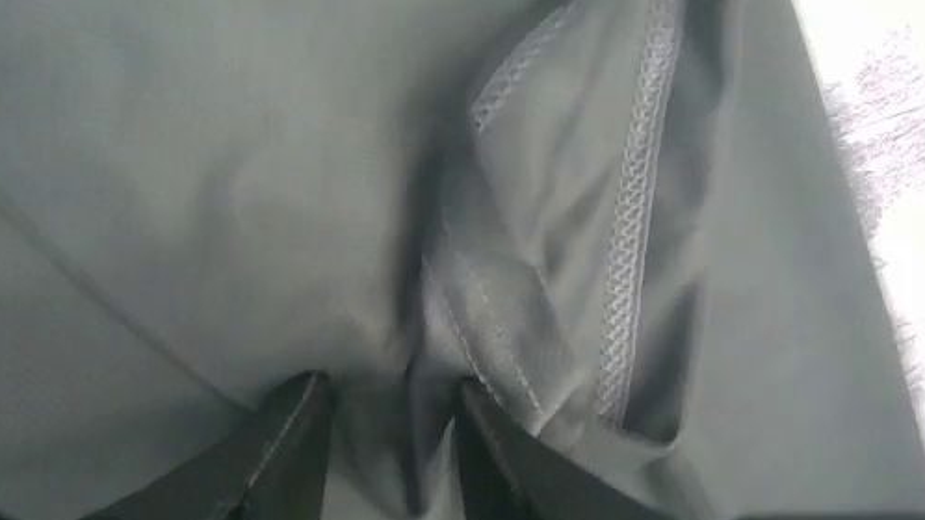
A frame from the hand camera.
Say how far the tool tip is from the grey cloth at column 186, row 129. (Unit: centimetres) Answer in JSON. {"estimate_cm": 6.3}
